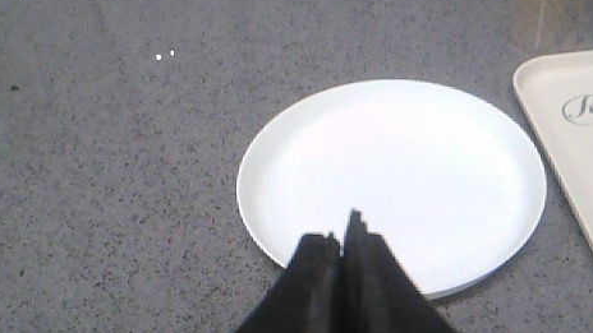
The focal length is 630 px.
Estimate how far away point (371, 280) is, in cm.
9.8
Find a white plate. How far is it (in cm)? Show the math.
Location: (441, 174)
Edges: (247, 151), (540, 213)
Size in pixels = sqrt((540 - 247)**2 + (213 - 151)**2) = 299 px
Real size ~ 18.4 cm
Distance = focal length * real size / size in pixels = 630 * 18.4 / 299 = 38.8 cm
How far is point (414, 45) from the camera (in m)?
0.526
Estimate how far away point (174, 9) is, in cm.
60.3
